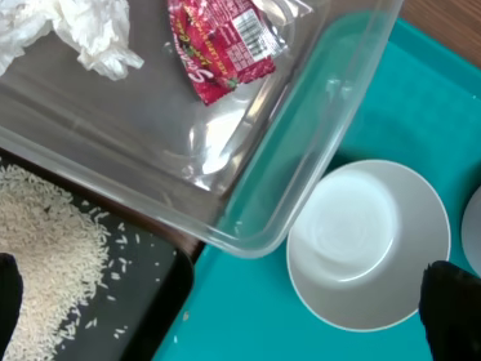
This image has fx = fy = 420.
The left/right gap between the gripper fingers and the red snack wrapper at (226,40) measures 0.3 cm right.
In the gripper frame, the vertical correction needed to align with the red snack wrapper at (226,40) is 0.2 cm up.
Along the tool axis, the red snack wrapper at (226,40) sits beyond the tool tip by 21.0 cm.
